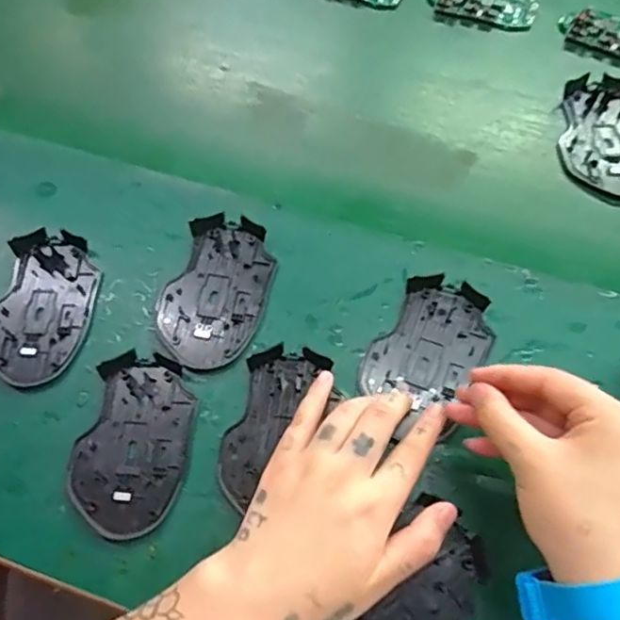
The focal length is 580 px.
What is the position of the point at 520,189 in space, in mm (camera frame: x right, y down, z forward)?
(164, -93, 466)

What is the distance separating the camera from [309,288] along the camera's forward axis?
0.42 m

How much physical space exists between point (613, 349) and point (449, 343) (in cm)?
10.8

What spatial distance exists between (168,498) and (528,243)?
0.31 meters

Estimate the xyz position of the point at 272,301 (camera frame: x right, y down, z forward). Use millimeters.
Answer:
(-27, -6, 418)

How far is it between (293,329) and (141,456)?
133 millimetres

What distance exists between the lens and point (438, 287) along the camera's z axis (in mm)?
417

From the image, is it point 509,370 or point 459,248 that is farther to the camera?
point 459,248

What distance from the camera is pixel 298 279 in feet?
1.39

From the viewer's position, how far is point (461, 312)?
410 millimetres

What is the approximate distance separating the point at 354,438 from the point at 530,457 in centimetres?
9.1

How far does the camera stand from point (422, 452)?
337mm

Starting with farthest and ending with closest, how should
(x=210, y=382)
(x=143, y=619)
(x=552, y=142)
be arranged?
(x=552, y=142), (x=210, y=382), (x=143, y=619)

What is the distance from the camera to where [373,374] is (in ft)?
1.29

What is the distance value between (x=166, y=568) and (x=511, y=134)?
1.380ft

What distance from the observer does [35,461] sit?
1.218ft

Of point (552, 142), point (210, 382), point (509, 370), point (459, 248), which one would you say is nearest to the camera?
point (509, 370)

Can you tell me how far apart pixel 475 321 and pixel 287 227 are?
154 mm

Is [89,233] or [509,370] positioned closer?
[509,370]

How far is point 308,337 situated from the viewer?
407mm

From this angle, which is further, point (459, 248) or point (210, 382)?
point (459, 248)

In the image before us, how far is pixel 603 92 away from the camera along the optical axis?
19.91 inches

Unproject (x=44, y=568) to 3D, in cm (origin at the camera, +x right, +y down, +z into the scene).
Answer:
(-16.1, 15.7, 34.1)
